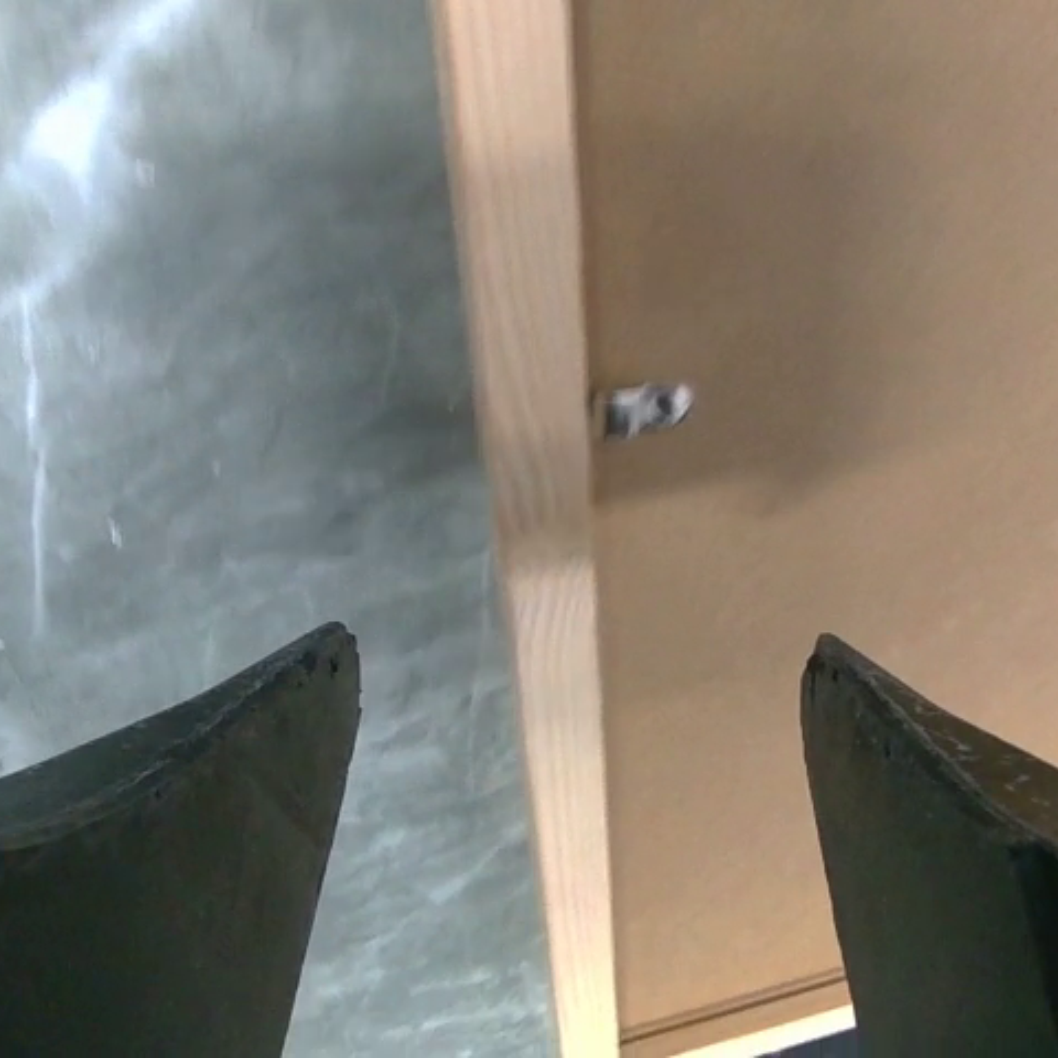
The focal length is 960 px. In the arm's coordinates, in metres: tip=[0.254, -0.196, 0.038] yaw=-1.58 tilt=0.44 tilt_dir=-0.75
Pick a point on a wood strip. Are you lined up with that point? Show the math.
Wood strip: pixel (560, 673)
Going straight down, the gripper lands at: (558, 595)
Offset right in the image ≈ 0.000 m
Offset up in the image ≈ -0.017 m
Image right, in the arm's axes = (cos(yaw), sin(yaw)) = (cos(-1.58), sin(-1.58)) = (-0.009, -1.000)
Image up, in the arm's axes = (-sin(yaw), cos(yaw)) = (1.000, -0.009)
Move = offset right × image right + offset up × image up = 0.000 × (-0.009, -1.000) + (-0.017) × (1.000, -0.009) = (-0.017, 0.000) m
Goal = tip + move = (0.254, -0.196) + (-0.017, 0.000) = (0.237, -0.196) m
Distance to move = √((-0.017)² + 0.000²) = 0.017 m
Lined up (within 0.02 m)? 0.017 < 0.02, so yes
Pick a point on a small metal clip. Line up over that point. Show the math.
Small metal clip: pixel (644, 408)
Going straight down, the gripper lands at: (558, 595)
Offset right in the image ≈ 0.019 m
Offset up in the image ≈ 0.027 m
Image right, in the arm's axes = (cos(yaw), sin(yaw)) = (cos(-1.58), sin(-1.58)) = (-0.009, -1.000)
Image up, in the arm's axes = (-sin(yaw), cos(yaw)) = (1.000, -0.009)
Move = offset right × image right + offset up × image up = 0.019 × (-0.009, -1.000) + 0.027 × (1.000, -0.009) = (0.027, -0.019) m
Goal = tip + move = (0.254, -0.196) + (0.027, -0.019) = (0.281, -0.215) m
Distance to move = √(0.027² + (-0.019)²) = 0.033 m
Lined up before the move (within 0.02 m)? 0.033 ≥ 0.02, so no
